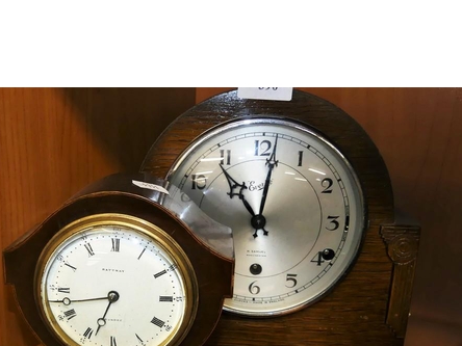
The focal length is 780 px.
What's the camera depth reading for the roman numeral dial at x=114, y=290?
=> about 49.9 cm
Not the pixel distance, the real one: how far is the arched wooden clock case at x=368, y=280 from the roman numeral dial at x=114, y=290?
=> about 17.9 cm
What depth would a depth sensor at the camera report for the mahogany mantel clock at x=126, y=321?
=> about 50.3 cm
How far into the scene is the white paper tag at x=265, y=92, counting from the camera?
=> about 53.9 cm
Estimate how far the white paper tag at x=265, y=92 lies from the mahogany mantel clock at x=126, y=321 in the physical scene.
=> about 18.4 cm
What distance separates the arched wooden clock case from the camera?
=> about 54.8 cm
Range to point x=162, y=248?
=> about 48.5 cm
